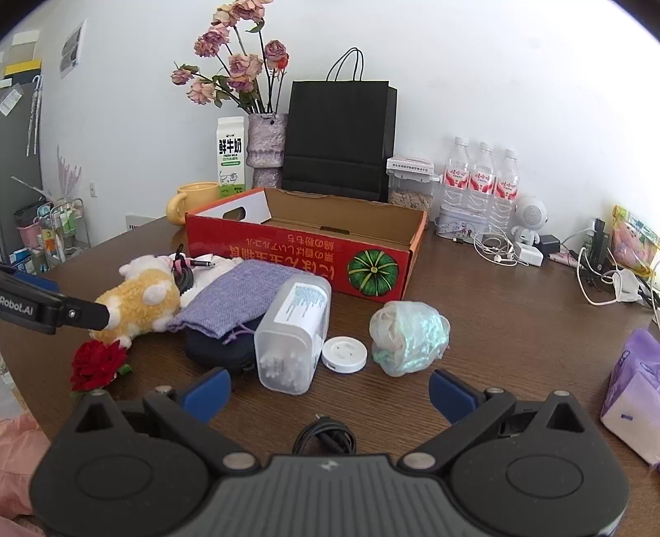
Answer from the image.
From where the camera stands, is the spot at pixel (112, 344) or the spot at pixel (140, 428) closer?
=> The spot at pixel (140, 428)
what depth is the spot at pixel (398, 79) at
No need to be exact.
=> 61 centimetres
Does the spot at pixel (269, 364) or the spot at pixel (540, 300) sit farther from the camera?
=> The spot at pixel (540, 300)
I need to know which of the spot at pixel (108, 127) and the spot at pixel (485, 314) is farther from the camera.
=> The spot at pixel (108, 127)
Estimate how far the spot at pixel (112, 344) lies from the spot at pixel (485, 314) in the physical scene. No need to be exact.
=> 41 centimetres
